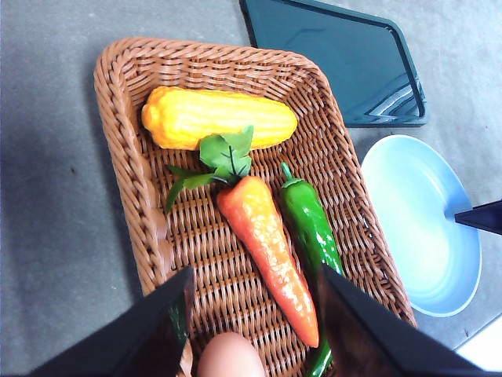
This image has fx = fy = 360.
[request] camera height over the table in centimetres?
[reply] approximately 26.9 centimeters
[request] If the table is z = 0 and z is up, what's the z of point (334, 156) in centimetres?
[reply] approximately 5.3 centimeters
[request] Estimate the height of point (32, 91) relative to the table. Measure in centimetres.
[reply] approximately 0.0 centimeters
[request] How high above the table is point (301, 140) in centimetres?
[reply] approximately 2.9 centimeters
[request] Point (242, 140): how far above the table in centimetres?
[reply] approximately 5.5 centimeters
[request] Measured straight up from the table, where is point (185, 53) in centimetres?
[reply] approximately 6.3 centimeters
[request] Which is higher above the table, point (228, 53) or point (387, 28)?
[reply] point (228, 53)
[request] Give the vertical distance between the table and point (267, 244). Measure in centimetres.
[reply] approximately 3.7 centimeters
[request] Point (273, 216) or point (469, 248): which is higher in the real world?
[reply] point (273, 216)
